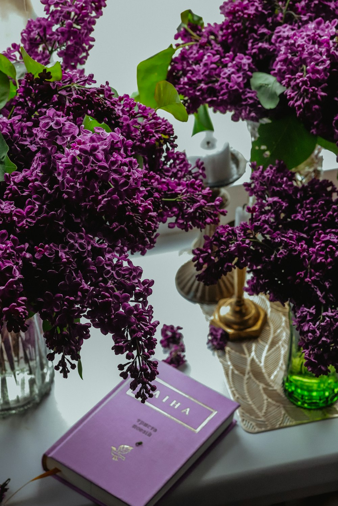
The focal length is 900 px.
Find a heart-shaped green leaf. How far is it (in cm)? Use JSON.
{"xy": [283, 142], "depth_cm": 109.4}
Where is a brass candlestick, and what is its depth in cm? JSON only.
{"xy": [239, 313], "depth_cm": 128.9}
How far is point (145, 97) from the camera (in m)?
1.096
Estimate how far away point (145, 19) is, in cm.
152.1
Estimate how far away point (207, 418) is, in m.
1.145
